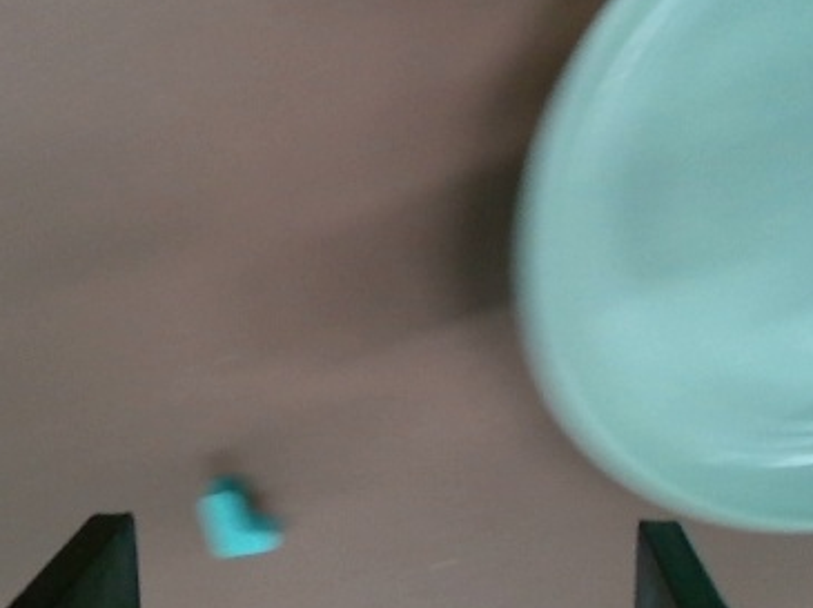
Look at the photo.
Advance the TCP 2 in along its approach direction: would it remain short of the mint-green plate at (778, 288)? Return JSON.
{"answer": true}

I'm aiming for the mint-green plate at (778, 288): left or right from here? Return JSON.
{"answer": "right"}

